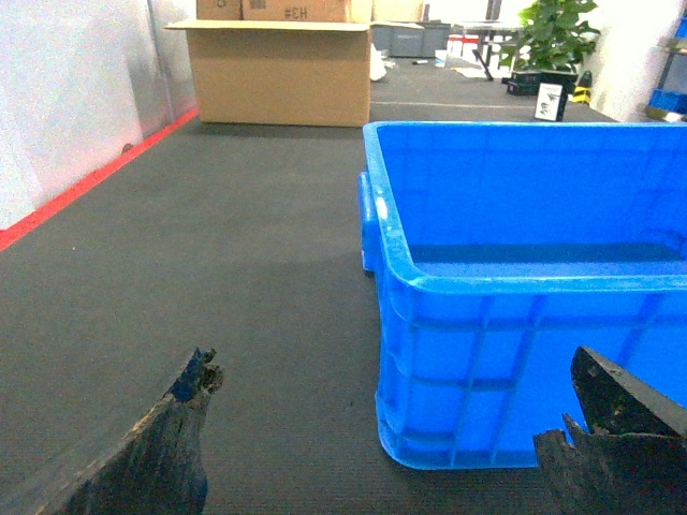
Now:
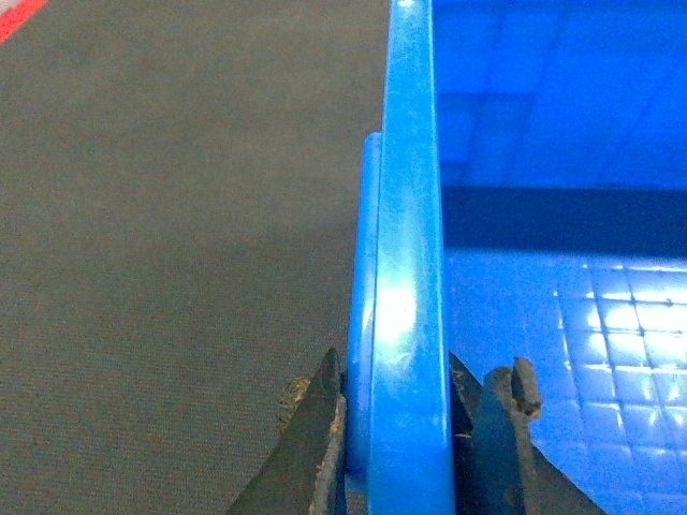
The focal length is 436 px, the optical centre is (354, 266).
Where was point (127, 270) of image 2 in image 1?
[206, 281]
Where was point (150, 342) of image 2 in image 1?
[227, 308]
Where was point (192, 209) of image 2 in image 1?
[241, 256]
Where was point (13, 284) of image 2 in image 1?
[133, 289]
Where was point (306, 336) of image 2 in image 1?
[320, 302]
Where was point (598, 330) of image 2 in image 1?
hidden
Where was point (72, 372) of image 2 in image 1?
[181, 321]
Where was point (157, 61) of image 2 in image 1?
[203, 193]
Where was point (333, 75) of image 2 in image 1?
[319, 200]
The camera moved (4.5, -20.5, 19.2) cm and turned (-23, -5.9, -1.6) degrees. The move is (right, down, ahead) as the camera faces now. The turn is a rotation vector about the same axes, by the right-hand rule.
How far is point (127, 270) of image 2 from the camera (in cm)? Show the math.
In image 1: (206, 281)
Lens distortion: small
Corrected for the turn = (206, 281) rotated by (23, 5.9, 1.6) degrees = (249, 97)
Parallax in y = 97 - 270 = -173 px
Pixels from centre = 97 - 266 = -169 px
Depth = (focal length · move down - pixels from centre · move ahead) / parallax = (436 · (-20.5) - (-169) · 19.2) / (-173) = (-8938 - (-3244.8)) / (-173) = -5693.2 / (-173) = 32.9 cm
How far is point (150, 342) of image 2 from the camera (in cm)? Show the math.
In image 1: (227, 308)
Lens distortion: small
Corrected for the turn = (227, 308) rotated by (23, 5.9, 1.6) degrees = (272, 126)
Parallax in y = 126 - 342 = -216 px
Pixels from centre = 126 - 266 = -140 px
Depth = (focal length · move down - pixels from centre · move ahead) / parallax = (436 · (-20.5) - (-140) · 19.2) / (-216) = (-8938 - (-2688)) / (-216) = -6250 / (-216) = 28.9 cm
